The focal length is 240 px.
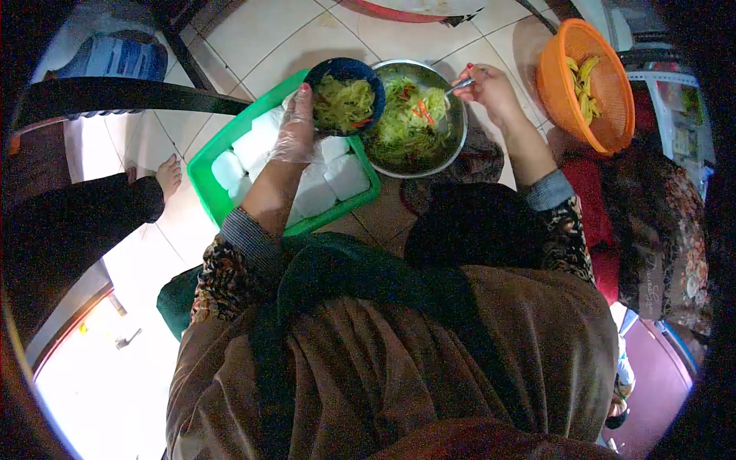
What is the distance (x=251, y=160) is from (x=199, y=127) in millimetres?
252

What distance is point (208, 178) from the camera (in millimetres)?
502

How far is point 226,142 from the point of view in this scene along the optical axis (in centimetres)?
46.7

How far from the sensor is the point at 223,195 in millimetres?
528

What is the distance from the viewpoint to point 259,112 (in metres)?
0.429

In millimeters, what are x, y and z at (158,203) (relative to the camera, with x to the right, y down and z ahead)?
(-680, -82, 563)

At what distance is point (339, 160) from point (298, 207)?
13.8cm

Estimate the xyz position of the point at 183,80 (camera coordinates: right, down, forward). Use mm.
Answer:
(-353, -292, 294)

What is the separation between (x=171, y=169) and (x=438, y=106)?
0.753 meters

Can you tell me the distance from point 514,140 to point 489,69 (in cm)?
12.8

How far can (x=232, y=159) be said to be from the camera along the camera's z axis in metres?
0.506

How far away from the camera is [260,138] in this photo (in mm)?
481

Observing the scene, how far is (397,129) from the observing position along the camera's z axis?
48.0cm

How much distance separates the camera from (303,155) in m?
0.312

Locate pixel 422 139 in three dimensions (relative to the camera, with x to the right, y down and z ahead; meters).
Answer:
(0.137, -0.203, 0.502)

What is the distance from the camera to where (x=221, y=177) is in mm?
525

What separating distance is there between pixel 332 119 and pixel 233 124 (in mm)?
246
